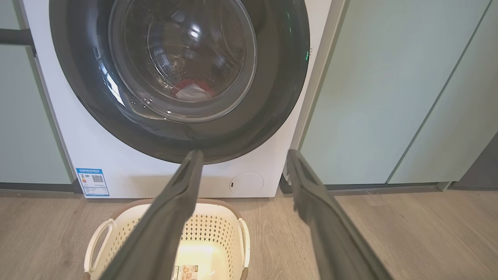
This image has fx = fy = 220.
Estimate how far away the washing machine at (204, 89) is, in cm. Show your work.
Real size ~ 56.7 cm
Endpoints: (46, 89), (305, 89)
Size in the image = 305 - 46 = 259 px
Depth = focal length * real size / size in the image = 220 * 56.7 / 259 = 48.2 cm
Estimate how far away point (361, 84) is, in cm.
57.4
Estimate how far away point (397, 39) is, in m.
0.525
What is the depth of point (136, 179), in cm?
62.6
